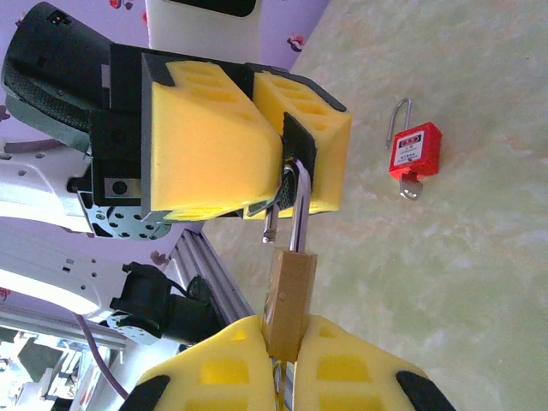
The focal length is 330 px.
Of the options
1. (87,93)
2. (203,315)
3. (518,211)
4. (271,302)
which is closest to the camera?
(271,302)

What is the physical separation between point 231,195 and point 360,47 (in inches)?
19.38

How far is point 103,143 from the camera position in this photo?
132mm

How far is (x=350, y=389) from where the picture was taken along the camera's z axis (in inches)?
2.36

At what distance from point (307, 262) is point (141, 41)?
2.305 feet

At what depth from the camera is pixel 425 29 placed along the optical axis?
0.390 m

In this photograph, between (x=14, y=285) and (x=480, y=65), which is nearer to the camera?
(x=480, y=65)

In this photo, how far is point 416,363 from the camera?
23.7 centimetres

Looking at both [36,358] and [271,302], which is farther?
[36,358]

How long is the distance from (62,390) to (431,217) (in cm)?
130.1

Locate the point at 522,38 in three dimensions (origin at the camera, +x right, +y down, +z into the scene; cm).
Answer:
(21.0, -14.3, 28.2)

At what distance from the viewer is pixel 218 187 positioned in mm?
84

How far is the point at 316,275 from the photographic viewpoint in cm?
35.9

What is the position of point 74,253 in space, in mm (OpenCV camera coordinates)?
(-246, 58, 402)

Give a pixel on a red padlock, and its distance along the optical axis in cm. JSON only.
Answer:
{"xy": [414, 152], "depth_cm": 29.5}

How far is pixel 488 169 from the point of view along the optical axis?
25.7 cm

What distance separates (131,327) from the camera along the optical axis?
410 millimetres

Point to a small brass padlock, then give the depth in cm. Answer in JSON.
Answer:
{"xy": [287, 295], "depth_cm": 7.8}

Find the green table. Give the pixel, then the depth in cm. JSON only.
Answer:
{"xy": [479, 282], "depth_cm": 22.6}

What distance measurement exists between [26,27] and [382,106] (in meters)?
0.339
